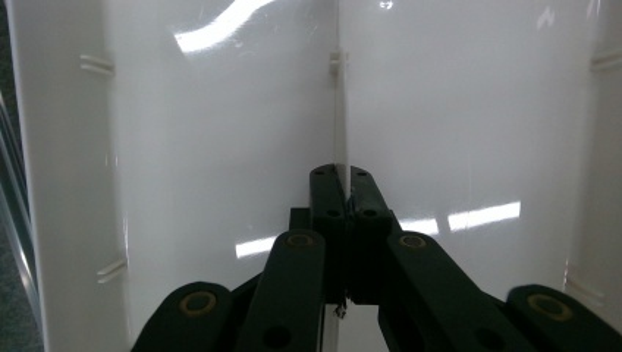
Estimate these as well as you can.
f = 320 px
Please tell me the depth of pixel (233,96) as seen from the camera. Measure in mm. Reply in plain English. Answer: The depth is 149 mm.
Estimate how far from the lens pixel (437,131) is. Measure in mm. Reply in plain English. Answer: 151 mm from the camera.
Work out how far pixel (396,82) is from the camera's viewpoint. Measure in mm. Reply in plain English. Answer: Around 148 mm.
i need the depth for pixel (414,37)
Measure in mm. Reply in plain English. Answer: I'd say 145 mm.
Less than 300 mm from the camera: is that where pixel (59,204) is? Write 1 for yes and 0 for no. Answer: 1
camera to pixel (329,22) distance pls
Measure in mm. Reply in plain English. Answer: About 144 mm from the camera.
